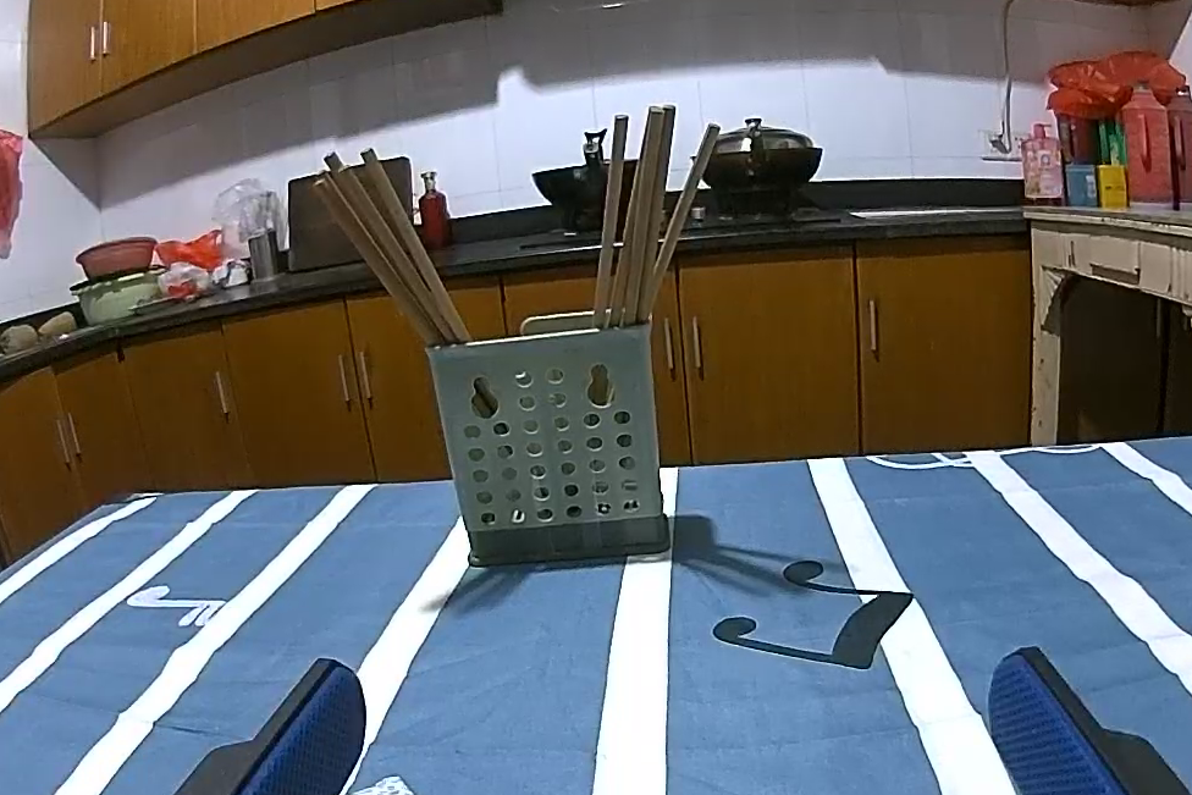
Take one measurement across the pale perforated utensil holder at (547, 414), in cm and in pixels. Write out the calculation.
Physical size ≈ 12.8 cm
Edge pixels: (447, 450), (656, 428)
Size in the image = sqrt((656 - 447)^2 + (450 - 428)^2) = 210 px
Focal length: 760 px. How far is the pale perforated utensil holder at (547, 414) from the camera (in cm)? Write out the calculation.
Depth = focal length * physical size / size in the image = 760 * 12.8 / 210 = 46.3 cm
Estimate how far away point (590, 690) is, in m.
0.335
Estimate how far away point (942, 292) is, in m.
1.559
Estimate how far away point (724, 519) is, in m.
0.513
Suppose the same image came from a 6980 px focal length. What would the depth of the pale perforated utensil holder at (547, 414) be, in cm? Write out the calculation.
Depth = focal length * physical size / size in the image = 6980 * 12.8 / 210 = 425.4 cm
